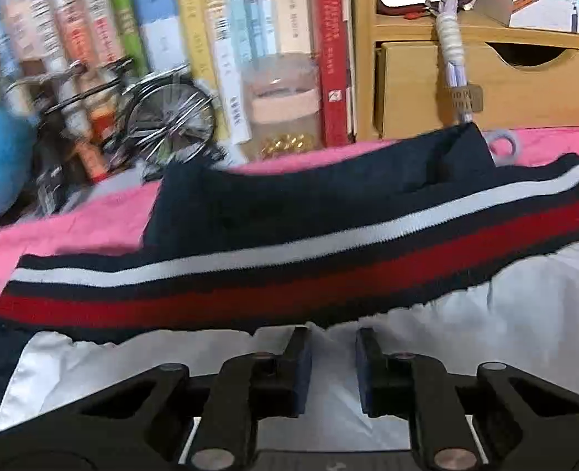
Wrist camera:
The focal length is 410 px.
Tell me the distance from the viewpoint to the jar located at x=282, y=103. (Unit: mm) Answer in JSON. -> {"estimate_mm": 254}
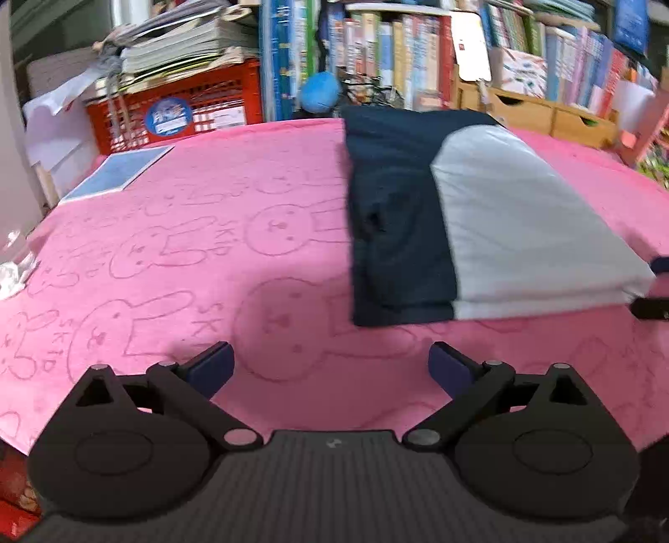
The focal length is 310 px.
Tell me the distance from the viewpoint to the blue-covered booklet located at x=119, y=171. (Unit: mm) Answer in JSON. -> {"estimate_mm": 419}
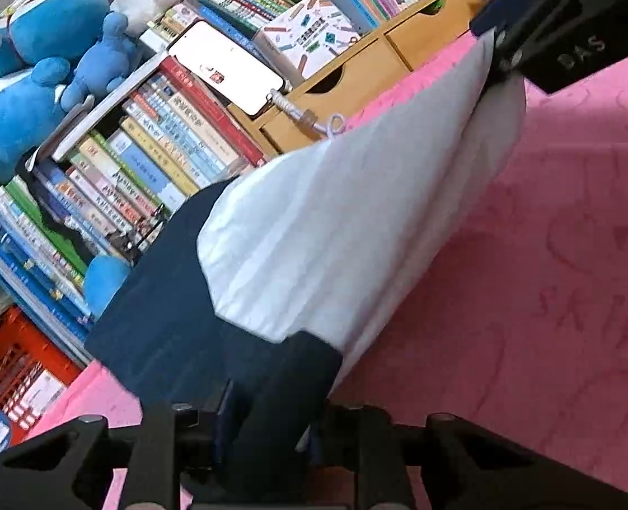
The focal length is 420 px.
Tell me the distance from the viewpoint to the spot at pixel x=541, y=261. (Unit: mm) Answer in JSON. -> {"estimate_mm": 167}
